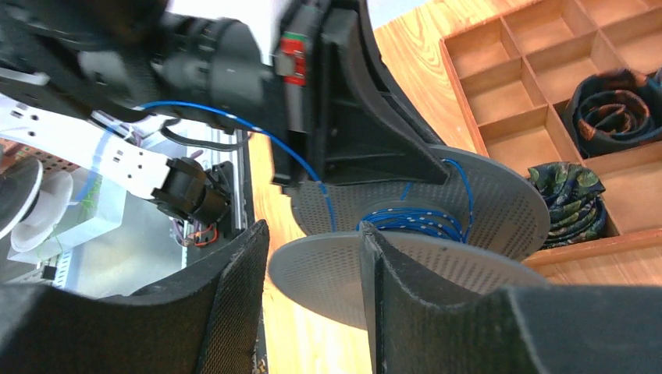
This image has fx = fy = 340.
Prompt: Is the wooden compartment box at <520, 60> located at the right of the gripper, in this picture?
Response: Yes.

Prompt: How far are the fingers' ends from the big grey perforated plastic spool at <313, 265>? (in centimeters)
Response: 7.3 cm.

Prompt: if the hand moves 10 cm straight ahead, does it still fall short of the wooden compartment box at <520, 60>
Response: Yes.

